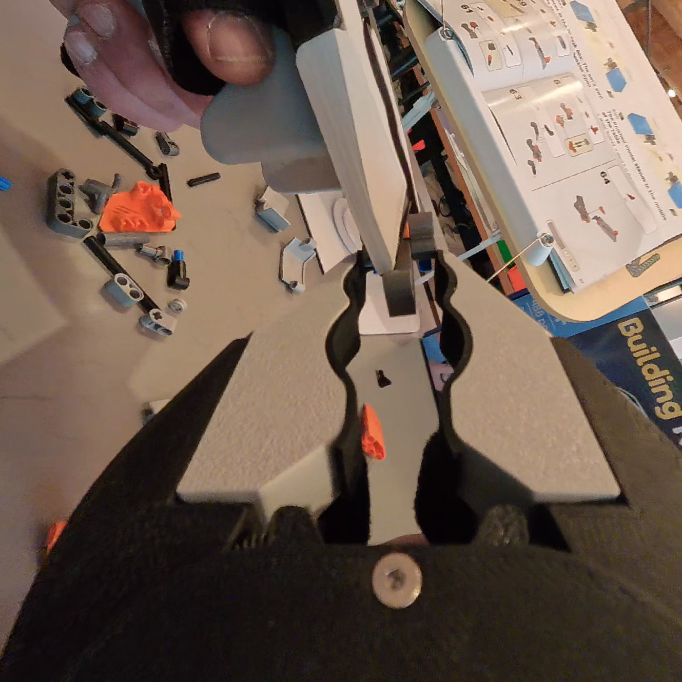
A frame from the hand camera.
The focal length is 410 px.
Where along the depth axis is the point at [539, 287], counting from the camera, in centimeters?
Roughly 31.4 centimeters from the viewpoint.

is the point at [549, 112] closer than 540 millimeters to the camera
yes

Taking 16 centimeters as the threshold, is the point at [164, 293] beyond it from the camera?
yes

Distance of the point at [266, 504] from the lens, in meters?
About 0.068 meters from the camera.

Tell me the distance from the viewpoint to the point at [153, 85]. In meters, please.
The camera is 0.153 meters from the point at [153, 85].

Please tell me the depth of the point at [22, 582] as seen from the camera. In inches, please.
Depth: 6.3 inches.

